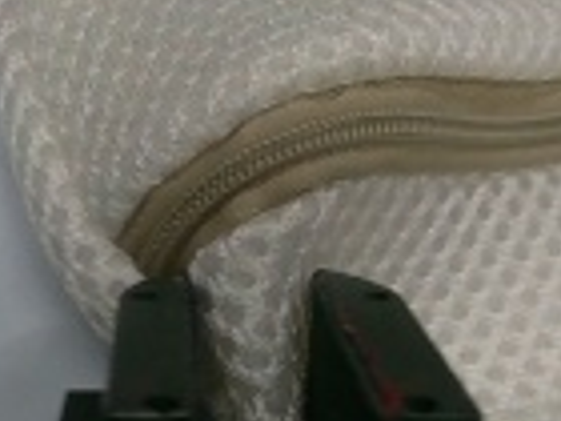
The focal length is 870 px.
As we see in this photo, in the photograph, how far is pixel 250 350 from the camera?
0.319ft

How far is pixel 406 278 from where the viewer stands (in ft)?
0.408

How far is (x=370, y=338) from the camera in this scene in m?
0.087

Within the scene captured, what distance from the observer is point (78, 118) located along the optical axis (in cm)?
11.7

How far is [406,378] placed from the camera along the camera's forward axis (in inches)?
3.14

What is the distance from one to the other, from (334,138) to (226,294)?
1.25 inches

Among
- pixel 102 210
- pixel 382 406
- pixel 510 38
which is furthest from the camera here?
pixel 510 38

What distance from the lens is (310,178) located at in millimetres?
119

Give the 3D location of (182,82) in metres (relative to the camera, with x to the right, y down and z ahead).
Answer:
(-0.014, -0.017, 0.120)

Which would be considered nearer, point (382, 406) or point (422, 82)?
point (382, 406)

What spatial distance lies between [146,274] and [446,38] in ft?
0.192

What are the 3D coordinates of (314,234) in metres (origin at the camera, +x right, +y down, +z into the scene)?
(0.004, 0.003, 0.114)

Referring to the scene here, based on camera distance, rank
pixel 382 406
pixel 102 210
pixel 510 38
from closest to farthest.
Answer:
pixel 382 406
pixel 102 210
pixel 510 38

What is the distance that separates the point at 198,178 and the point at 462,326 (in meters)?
0.043

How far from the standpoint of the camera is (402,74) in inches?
5.12

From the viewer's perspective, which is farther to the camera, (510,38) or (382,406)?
(510,38)

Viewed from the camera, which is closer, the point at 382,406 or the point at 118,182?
the point at 382,406

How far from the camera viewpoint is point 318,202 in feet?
0.386

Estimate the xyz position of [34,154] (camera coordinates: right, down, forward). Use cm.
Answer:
(-3.2, -0.7, 11.1)

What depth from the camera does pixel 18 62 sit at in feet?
0.396
